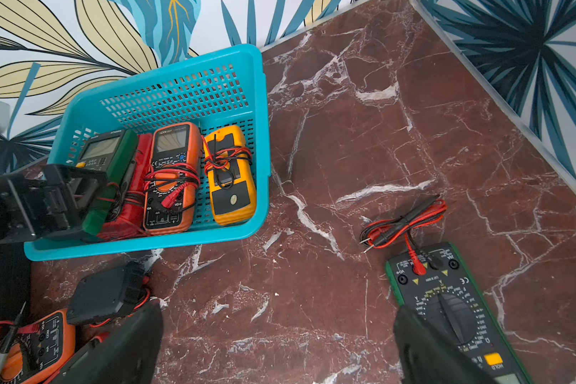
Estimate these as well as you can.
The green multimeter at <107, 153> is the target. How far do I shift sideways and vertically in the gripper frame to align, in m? 0.258 metres left, 0.044 metres down
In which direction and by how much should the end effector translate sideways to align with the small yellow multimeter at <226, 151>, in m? 0.076 metres left
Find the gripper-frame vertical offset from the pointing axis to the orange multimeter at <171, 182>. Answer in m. 0.080 metres down
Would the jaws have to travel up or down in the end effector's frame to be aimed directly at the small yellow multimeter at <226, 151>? down
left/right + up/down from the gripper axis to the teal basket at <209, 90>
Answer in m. 0.113 metres left, 0.033 metres up
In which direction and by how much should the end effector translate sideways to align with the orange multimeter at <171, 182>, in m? 0.160 metres left
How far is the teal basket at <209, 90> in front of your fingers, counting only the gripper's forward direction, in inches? 14.4 inches
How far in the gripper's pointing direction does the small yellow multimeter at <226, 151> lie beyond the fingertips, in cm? 28.6 centimetres
